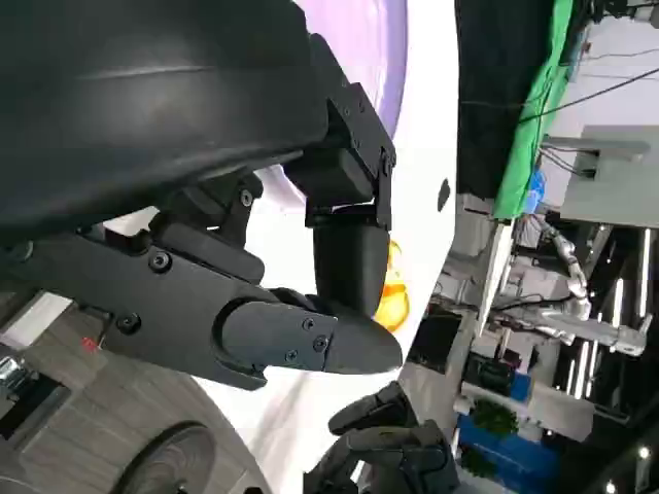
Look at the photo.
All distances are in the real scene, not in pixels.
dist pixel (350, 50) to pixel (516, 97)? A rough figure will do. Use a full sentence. The actual distance between pixel (350, 50) and pixel (516, 97) is close to 0.88 meters.
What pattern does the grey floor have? Wood-like planks
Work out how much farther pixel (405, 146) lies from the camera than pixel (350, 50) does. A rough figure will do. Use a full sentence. In this image, pixel (405, 146) is behind pixel (350, 50) by roughly 0.18 meters.
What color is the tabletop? White
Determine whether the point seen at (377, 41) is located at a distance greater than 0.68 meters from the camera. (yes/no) No
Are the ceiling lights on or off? The ceiling lights are on.
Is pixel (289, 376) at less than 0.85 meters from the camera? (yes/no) Yes
